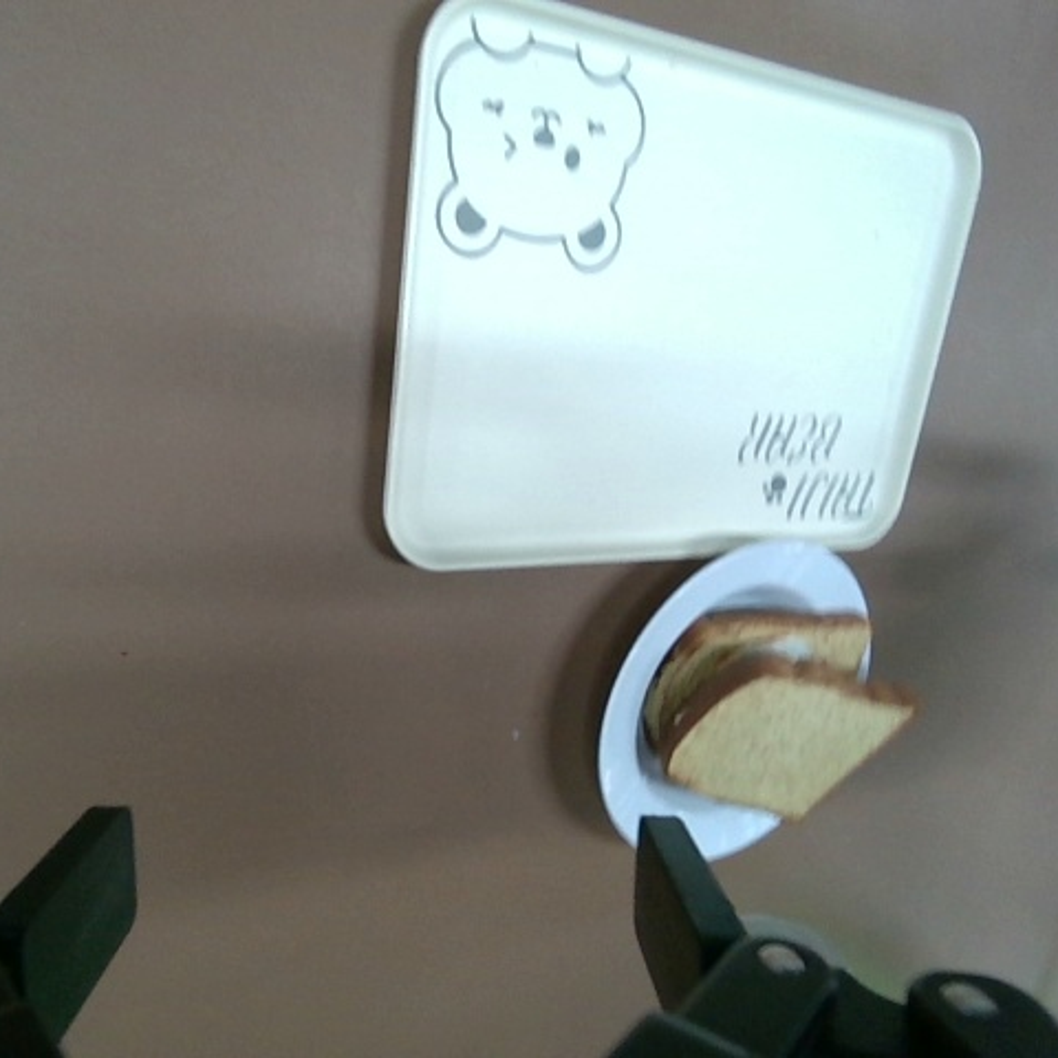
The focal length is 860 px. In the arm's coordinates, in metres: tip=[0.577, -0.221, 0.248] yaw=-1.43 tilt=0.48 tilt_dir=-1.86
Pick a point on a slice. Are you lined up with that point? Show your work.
Slice: pixel (770, 737)
Going straight down, the gripper lands at: (172, 537)
Offset right in the picture ~ 0.313 m
Offset up in the picture ~ -0.150 m
Picture right, in the arm's axes = (cos(yaw), sin(yaw)) = (cos(-1.43), sin(-1.43)) = (0.140, -0.990)
Picture up, in the arm's axes = (-sin(yaw), cos(yaw)) = (0.990, 0.140)
Move = offset right * picture right + offset up * picture up = 0.313 * (0.140, -0.990) + (-0.150) * (0.990, 0.140) = (-0.105, -0.331) m
Goal = tip + move = (0.577, -0.221) + (-0.105, -0.331) = (0.472, -0.552) m
Distance to move = sqrt((-0.105)**2 + (-0.331)**2) = 0.347 m
Lined up (within 0.02 m)? 0.347 >= 0.02, so no
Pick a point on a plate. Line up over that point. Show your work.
Plate: pixel (779, 574)
Going straight down, the gripper lands at: (172, 537)
Offset right in the picture ~ 0.345 m
Offset up in the picture ~ -0.065 m
Picture right, in the arm's axes = (cos(yaw), sin(yaw)) = (cos(-1.43), sin(-1.43)) = (0.140, -0.990)
Picture up, in the arm's axes = (-sin(yaw), cos(yaw)) = (0.990, 0.140)
Move = offset right * picture right + offset up * picture up = 0.345 * (0.140, -0.990) + (-0.065) * (0.990, 0.140) = (-0.016, -0.351) m
Goal = tip + move = (0.577, -0.221) + (-0.016, -0.351) = (0.561, -0.572) m
Distance to move = sqrt((-0.016)**2 + (-0.351)**2) = 0.351 m
Lined up before moving (within 0.02 m)? 0.351 >= 0.02, so no
